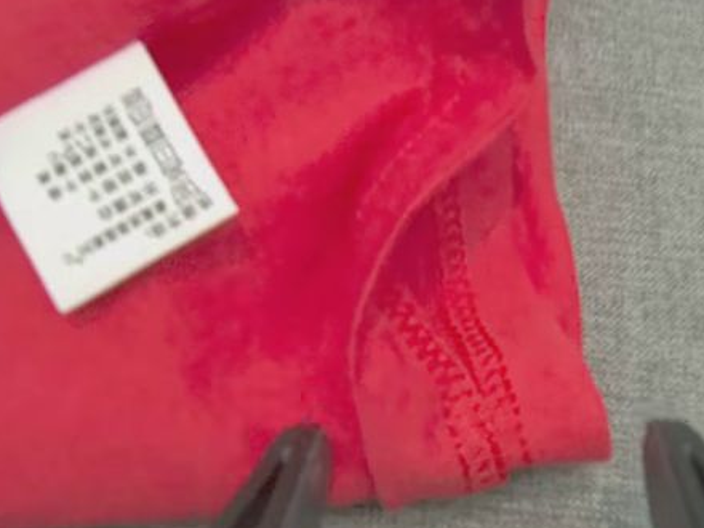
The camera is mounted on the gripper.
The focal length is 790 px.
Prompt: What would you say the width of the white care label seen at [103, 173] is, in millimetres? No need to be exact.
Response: approx. 26mm

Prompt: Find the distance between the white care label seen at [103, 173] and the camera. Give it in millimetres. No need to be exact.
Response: approx. 102mm

